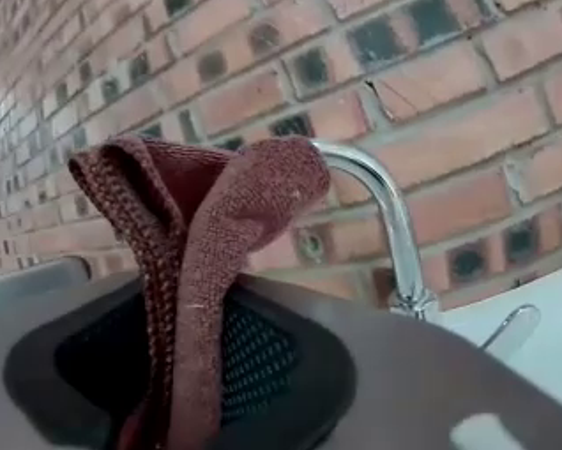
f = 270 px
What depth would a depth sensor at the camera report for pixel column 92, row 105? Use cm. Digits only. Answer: 35.1
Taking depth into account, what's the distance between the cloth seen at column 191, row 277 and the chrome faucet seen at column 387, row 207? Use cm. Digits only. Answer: 17.6
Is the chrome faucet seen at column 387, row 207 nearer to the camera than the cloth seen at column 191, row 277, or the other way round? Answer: cloth
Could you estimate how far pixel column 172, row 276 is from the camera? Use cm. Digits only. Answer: 8.8
